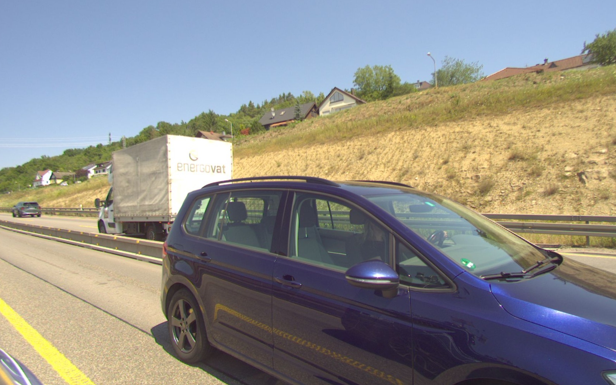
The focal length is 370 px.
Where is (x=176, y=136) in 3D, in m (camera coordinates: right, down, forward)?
(-3.67, -1.52, 10.41)

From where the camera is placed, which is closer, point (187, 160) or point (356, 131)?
point (187, 160)

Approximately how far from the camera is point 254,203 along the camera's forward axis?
114 inches

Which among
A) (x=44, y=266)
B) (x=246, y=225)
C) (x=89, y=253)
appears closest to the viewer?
(x=246, y=225)

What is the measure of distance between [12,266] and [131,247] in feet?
8.32

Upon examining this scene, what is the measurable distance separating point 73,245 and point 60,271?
5.27 meters

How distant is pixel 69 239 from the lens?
43.3 ft

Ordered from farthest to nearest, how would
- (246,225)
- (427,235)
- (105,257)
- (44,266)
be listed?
(105,257) > (44,266) > (246,225) > (427,235)

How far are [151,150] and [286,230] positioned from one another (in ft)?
29.5

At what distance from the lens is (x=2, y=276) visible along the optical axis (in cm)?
776

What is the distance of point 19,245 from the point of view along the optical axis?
13495 millimetres

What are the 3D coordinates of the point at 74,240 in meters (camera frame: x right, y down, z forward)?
(-8.16, 1.63, 13.06)

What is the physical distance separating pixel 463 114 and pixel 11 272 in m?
24.2

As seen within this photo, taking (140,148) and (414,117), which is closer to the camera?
(140,148)

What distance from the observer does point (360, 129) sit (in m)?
30.1

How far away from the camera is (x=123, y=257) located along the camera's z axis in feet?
33.0

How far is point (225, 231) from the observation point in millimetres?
4464

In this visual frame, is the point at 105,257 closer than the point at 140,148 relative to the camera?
Yes

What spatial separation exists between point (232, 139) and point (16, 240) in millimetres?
11020

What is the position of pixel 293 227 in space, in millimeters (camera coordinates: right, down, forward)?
(-163, 382, 4144)

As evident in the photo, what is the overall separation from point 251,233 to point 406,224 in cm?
215

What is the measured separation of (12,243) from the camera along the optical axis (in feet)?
47.6

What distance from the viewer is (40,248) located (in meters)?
12.5
